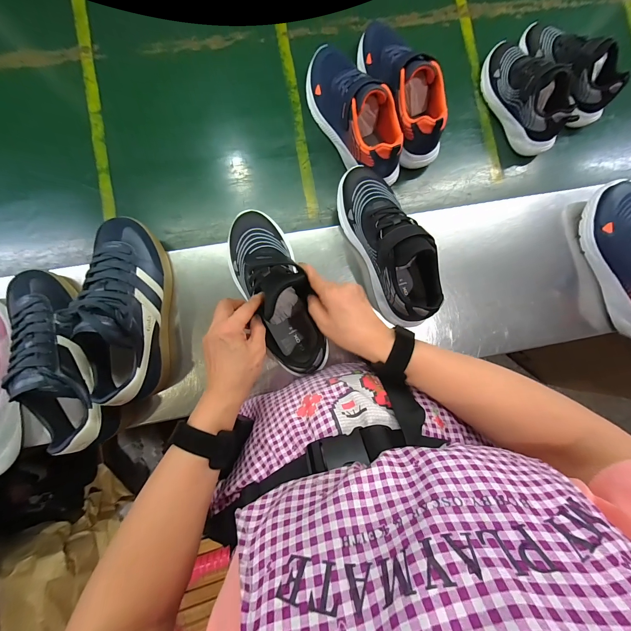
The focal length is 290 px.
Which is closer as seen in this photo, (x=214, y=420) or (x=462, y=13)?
(x=214, y=420)

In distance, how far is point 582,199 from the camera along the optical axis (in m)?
0.514

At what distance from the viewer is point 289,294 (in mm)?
389

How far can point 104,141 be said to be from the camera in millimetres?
504

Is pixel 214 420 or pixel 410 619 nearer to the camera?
pixel 410 619

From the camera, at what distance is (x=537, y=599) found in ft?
0.437

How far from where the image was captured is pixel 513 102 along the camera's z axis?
0.510m

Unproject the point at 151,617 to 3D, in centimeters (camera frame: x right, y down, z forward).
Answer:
(-12.8, 23.6, 22.4)

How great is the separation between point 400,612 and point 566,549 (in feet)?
0.310

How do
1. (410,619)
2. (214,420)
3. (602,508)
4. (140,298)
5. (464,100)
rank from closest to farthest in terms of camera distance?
(410,619)
(602,508)
(214,420)
(140,298)
(464,100)

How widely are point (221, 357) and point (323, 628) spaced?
0.750ft

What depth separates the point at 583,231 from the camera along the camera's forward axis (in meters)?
0.514

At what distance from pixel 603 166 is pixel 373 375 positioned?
0.664 meters

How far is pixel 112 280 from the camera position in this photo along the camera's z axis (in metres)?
0.380

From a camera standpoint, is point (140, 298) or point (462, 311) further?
point (462, 311)

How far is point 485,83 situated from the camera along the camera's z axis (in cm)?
53.7

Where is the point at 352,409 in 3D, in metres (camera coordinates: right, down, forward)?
(0.039, 0.097, 0.297)

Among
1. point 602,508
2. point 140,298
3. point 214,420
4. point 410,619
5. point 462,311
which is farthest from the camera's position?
point 462,311

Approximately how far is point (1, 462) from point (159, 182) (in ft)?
1.603

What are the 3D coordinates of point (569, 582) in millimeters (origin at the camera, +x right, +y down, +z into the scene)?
(123, 129, 139)

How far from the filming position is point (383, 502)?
192 millimetres

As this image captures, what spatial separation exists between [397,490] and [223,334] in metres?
0.220

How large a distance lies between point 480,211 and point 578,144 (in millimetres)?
304
